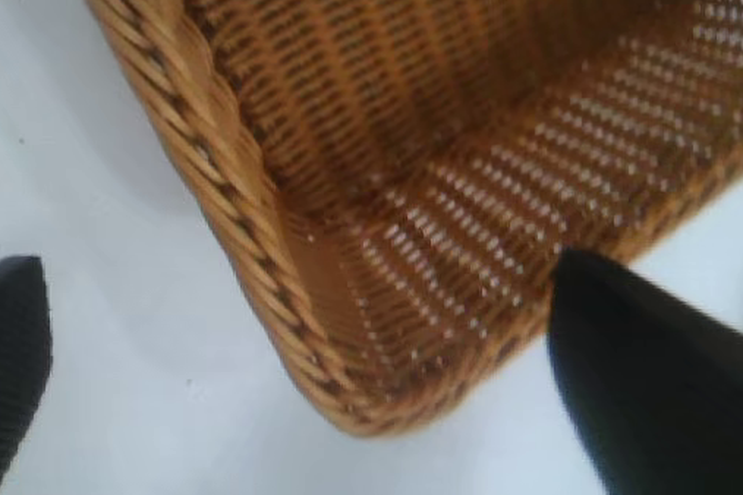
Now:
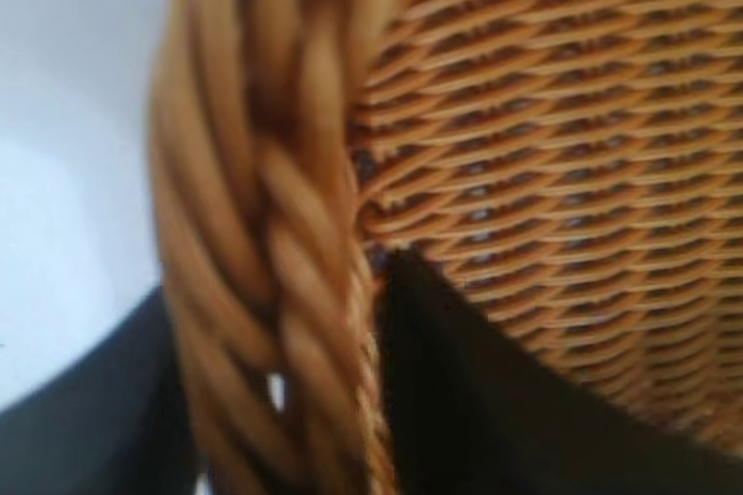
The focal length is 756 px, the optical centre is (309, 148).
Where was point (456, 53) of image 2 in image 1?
out of view
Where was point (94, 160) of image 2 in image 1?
[62, 72]
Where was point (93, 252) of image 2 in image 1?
[76, 126]
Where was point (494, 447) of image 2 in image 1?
on the gripper
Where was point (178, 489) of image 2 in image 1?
on the gripper
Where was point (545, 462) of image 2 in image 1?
on the gripper
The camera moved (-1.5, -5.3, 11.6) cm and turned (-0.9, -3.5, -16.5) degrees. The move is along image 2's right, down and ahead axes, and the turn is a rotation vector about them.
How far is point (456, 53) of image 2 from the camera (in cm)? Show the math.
In image 1: out of view, so can't triangulate
Estimated depth ≈ 14.0 cm
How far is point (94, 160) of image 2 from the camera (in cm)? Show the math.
In image 1: (62, 72)
Lens distortion: small
Without the rotation = (62, 72) rotated by (0.9, 3.5, 16.5) degrees = (144, 2)
Parallax in y = 2 - 160 = -158 px
Pixels from centre = 2 - 148 = -146 px
Depth = (focal length * move down - pixels from centre * move ahead) / parallax = (756 * (-5.3) - (-146) * 11.6) / (-158) = (-4006.8 - (-1693.6)) / (-158) = -2313.2 / (-158) = 14.6 cm
